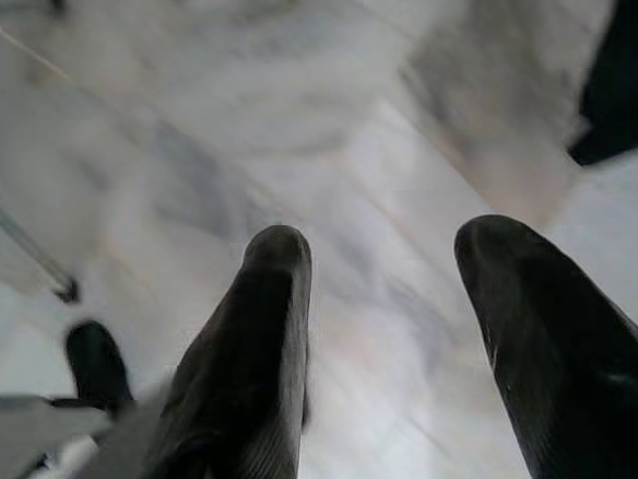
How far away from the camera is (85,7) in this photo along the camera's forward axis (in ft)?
2.743

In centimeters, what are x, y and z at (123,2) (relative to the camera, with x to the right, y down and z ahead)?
(-37.4, -45.4, 83.2)

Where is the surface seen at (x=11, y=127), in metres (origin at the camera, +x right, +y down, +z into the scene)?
(-0.575, -0.209, 0.810)

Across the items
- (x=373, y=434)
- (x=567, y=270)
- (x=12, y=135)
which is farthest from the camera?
(x=12, y=135)

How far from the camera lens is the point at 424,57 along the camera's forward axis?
0.676 metres

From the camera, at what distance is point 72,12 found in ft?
2.744

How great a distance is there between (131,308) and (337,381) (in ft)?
1.048

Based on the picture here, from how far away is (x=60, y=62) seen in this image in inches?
32.56

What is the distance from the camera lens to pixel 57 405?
499 mm

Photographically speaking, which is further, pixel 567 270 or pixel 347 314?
pixel 347 314

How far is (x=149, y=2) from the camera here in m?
0.826

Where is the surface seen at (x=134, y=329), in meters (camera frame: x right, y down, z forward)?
(-0.270, 0.132, 0.640)

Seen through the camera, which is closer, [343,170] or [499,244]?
[499,244]

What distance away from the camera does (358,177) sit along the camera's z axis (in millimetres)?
658

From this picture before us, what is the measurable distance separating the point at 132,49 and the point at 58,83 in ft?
0.517

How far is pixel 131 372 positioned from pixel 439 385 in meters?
0.449

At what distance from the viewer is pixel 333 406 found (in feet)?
2.082

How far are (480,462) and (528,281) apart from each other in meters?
0.667

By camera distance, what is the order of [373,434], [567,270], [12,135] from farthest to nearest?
[12,135] → [373,434] → [567,270]

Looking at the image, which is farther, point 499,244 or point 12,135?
point 12,135

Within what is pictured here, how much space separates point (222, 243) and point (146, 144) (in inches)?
8.65

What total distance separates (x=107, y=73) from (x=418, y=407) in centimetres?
78.7

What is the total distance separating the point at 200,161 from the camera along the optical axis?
0.674m
